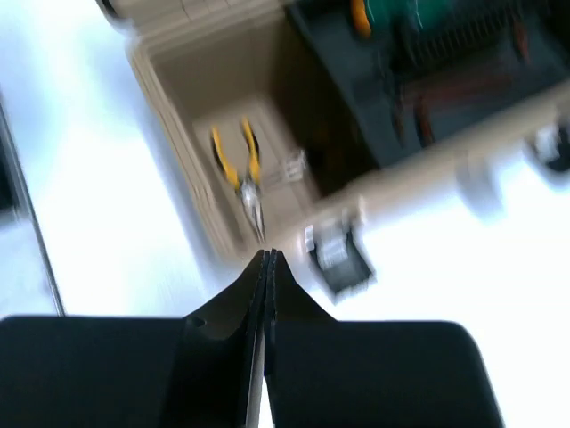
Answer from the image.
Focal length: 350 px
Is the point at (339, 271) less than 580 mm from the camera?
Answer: yes
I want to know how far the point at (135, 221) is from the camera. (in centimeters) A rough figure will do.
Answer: Its depth is about 46 cm.
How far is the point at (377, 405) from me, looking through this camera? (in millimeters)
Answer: Estimated at 29 mm.
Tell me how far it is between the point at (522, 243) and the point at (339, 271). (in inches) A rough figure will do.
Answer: Best guess: 12 in.
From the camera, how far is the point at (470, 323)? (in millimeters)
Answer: 448 mm.
